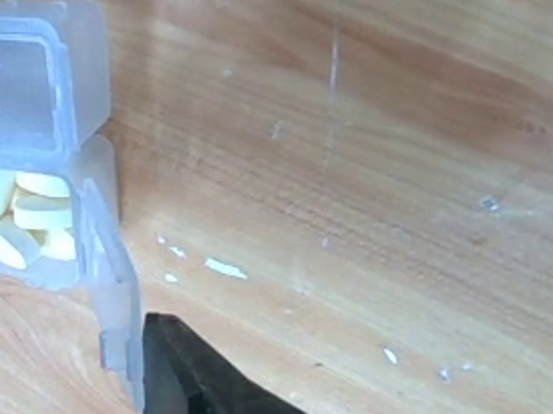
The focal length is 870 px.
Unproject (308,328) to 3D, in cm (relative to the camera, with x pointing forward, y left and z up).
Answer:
(19.3, -0.6, -2.6)

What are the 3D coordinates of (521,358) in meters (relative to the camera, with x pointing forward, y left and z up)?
(0.184, -0.045, -0.029)

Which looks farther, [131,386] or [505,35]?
[131,386]

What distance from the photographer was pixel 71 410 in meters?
0.224

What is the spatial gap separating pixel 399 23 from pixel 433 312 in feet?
0.193

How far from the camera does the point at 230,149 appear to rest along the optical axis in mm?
176

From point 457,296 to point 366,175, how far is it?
0.030 metres

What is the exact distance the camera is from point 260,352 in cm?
19.9

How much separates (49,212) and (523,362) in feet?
0.316

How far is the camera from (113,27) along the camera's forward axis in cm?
16.9

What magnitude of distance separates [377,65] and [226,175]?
0.122ft

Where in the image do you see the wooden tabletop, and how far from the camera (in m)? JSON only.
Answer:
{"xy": [511, 43], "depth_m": 0.156}

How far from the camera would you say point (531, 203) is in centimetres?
16.8

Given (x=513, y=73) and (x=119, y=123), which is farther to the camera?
(x=119, y=123)

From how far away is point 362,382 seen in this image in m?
0.196

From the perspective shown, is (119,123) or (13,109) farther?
(119,123)

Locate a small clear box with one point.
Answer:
[17,171]

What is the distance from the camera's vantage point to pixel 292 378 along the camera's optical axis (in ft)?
0.656

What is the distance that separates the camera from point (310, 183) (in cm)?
17.6
